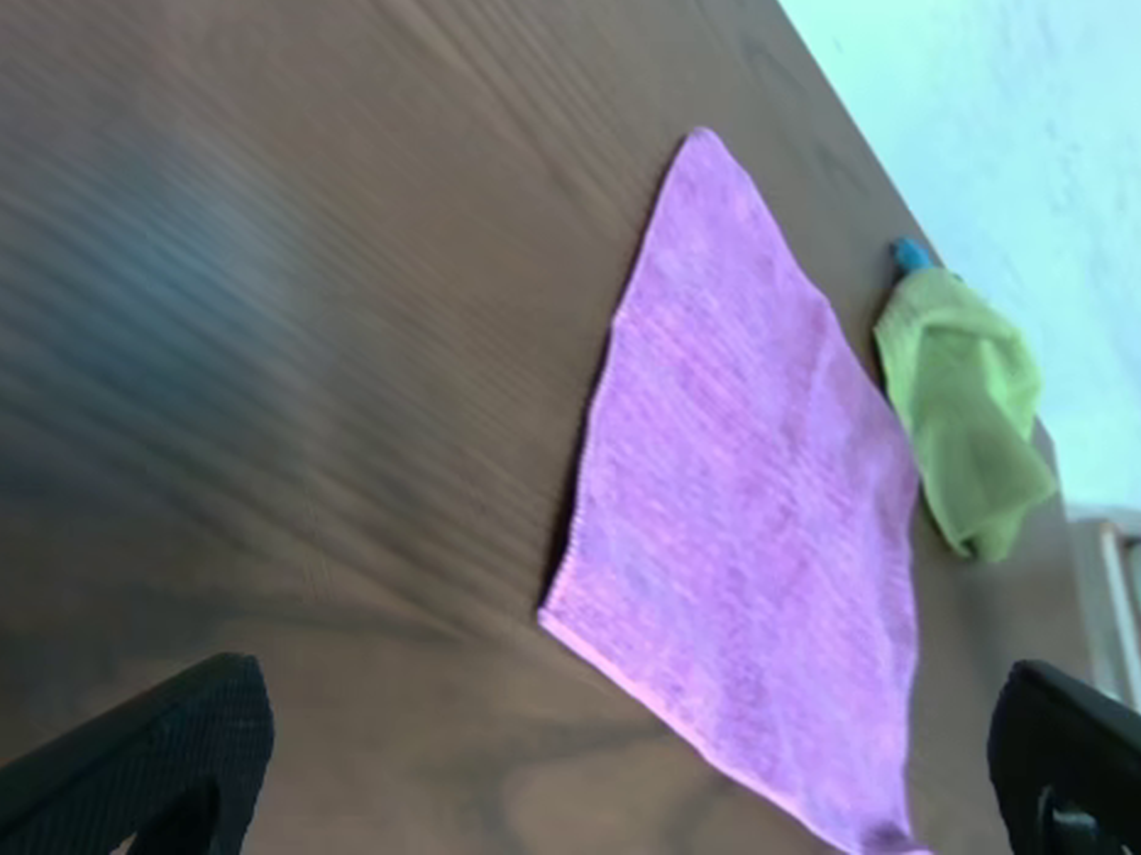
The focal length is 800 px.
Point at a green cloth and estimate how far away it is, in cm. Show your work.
Location: (961, 367)
Edge pixels: (921, 272), (1018, 530)
Apparent size = √((1018 − 921)² + (530 − 272)²) = 276 px
Actual size ≈ 22.6 cm
Distance from the camera = focal length × actual size / apparent size = 800 × 22.6 / 276 = 65.5 cm
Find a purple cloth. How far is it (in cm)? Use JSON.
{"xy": [731, 594], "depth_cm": 33.6}
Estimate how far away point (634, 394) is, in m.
0.32
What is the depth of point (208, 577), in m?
0.18
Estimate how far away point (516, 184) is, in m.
0.30
